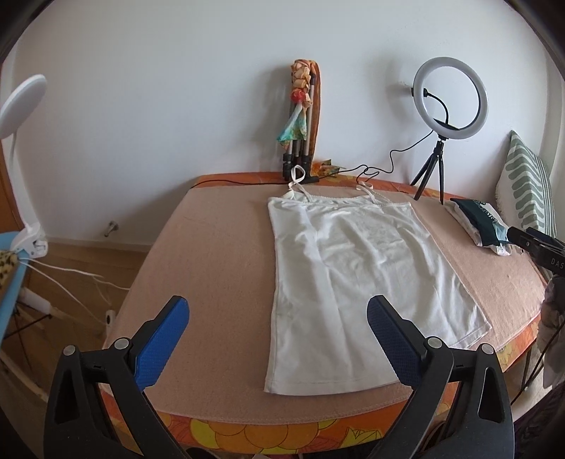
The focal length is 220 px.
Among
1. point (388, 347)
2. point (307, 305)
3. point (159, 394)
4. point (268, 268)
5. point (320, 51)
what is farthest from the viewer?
point (320, 51)

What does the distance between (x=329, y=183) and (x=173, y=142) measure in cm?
48.7

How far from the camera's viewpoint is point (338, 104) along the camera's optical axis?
512 millimetres

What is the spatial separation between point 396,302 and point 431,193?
1.895 feet

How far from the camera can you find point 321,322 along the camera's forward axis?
0.825 feet

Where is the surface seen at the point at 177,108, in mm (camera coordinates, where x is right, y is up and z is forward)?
(-295, 364, 499)

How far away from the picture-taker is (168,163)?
0.602 m

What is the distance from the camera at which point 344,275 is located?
0.319m

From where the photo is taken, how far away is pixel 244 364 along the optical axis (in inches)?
8.34

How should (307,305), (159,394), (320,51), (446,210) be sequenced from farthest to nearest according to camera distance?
(446,210)
(320,51)
(307,305)
(159,394)

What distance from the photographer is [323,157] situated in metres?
0.614

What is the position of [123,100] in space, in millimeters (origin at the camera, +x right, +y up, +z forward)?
(-494, 424, 449)

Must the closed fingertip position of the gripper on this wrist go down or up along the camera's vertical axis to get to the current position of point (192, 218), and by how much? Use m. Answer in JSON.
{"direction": "up", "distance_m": 0.069}

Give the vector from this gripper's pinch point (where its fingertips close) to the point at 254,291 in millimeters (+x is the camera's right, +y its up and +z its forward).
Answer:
(-35, -45, 165)

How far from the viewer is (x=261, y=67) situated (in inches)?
17.59

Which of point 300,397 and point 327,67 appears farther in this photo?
point 327,67

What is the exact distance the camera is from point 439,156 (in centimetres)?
50.6

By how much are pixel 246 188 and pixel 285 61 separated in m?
0.365

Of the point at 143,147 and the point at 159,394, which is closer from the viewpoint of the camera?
the point at 159,394

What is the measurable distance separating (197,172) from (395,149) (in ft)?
2.099

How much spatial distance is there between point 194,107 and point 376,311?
2.099 ft

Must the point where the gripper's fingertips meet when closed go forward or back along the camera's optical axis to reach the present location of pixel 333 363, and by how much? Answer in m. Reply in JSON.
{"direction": "forward", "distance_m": 0.080}

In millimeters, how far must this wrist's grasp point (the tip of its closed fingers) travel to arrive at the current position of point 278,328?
137

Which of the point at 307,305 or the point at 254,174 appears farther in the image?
the point at 254,174

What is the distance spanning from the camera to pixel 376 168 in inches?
25.06

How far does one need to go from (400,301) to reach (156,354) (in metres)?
0.317

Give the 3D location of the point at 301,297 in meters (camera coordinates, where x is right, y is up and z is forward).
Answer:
(0.028, -0.083, 0.277)
